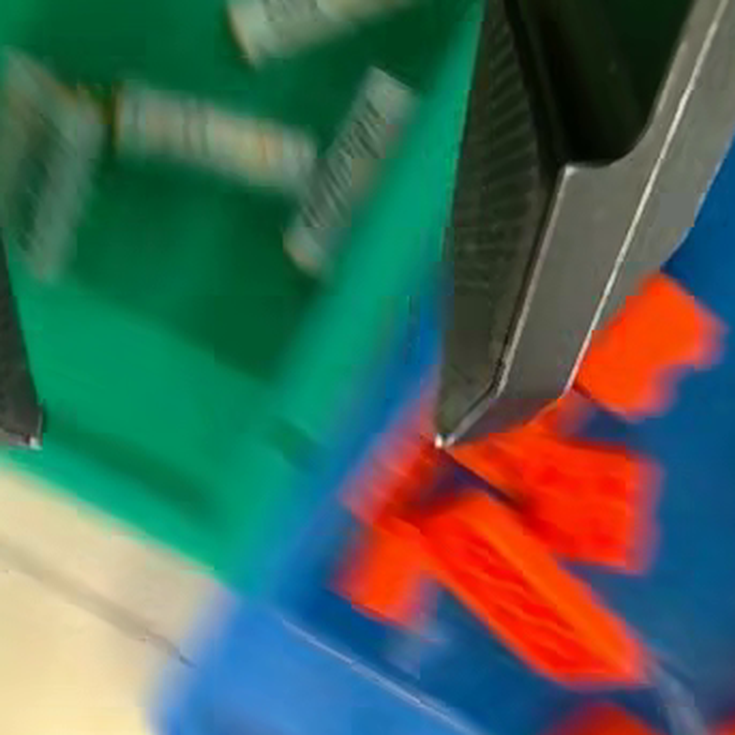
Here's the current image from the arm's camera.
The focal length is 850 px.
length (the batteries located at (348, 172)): 48 mm
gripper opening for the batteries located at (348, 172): 13 mm
